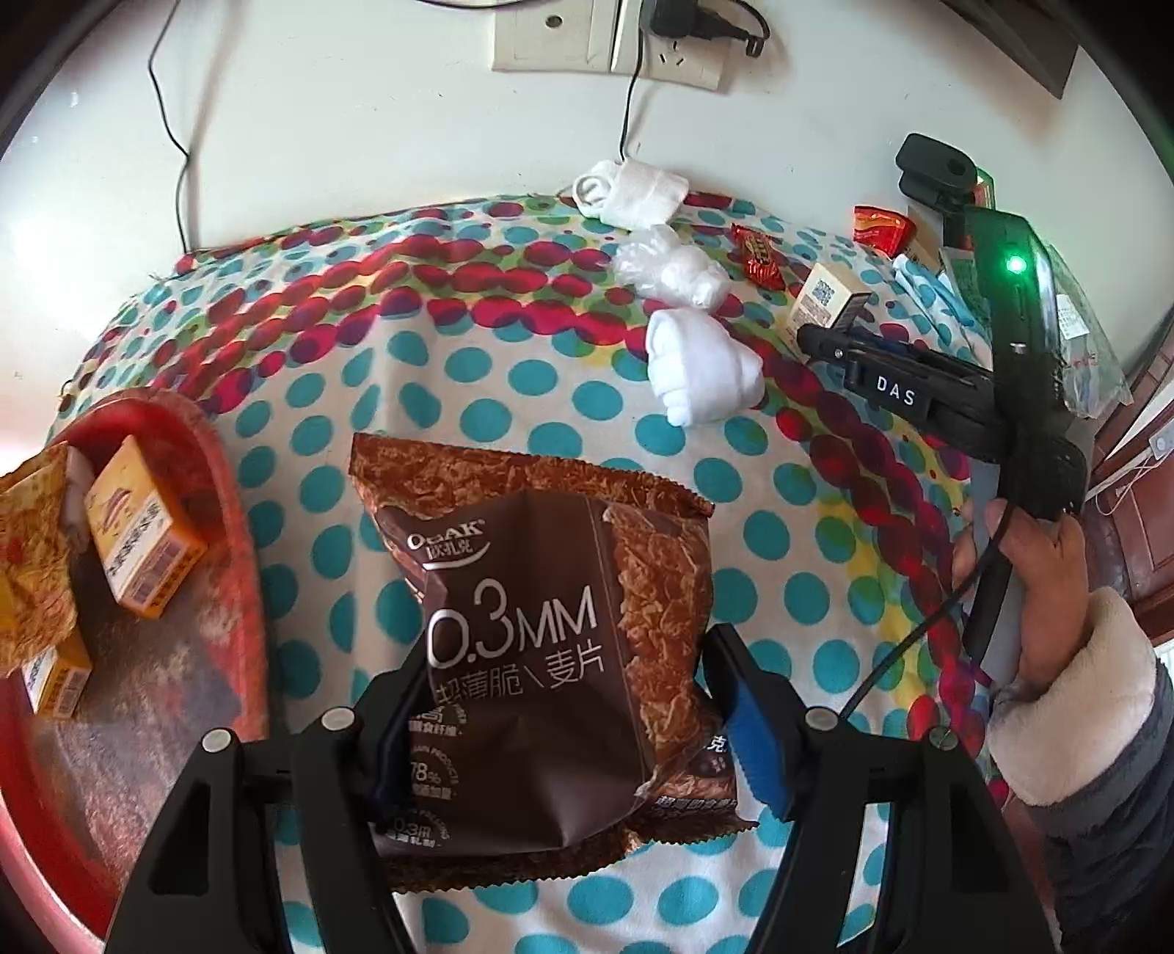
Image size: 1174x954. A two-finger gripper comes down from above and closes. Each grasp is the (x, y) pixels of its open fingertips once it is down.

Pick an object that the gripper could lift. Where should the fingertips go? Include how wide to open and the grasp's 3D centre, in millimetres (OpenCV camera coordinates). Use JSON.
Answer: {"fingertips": [[641, 324], [759, 439]], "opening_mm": 85, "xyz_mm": [58, -63, 208]}

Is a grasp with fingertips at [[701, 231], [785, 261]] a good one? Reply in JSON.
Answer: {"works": true}

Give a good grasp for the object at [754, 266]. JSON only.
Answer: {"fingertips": [[715, 254], [785, 264]]}

